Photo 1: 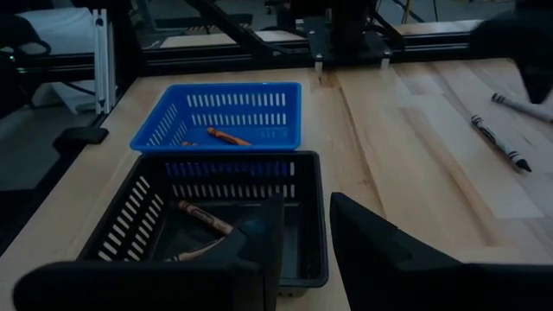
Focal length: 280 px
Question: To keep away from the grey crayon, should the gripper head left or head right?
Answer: left

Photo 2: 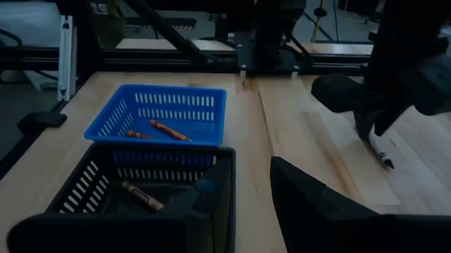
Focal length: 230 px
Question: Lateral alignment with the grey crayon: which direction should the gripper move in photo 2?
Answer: right

